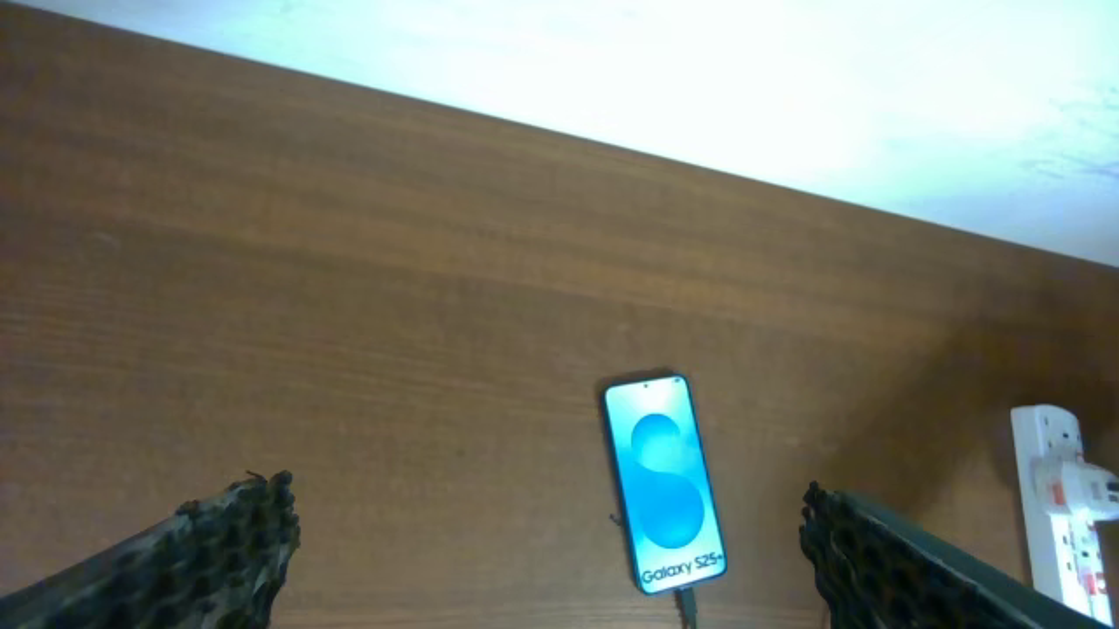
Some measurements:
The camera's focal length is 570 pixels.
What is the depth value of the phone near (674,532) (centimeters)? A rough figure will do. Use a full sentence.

The phone near (674,532) has a depth from the camera of 44 cm.

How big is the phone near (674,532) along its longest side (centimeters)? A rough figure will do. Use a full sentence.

A ruler laid along the phone near (674,532) would read about 16 cm.

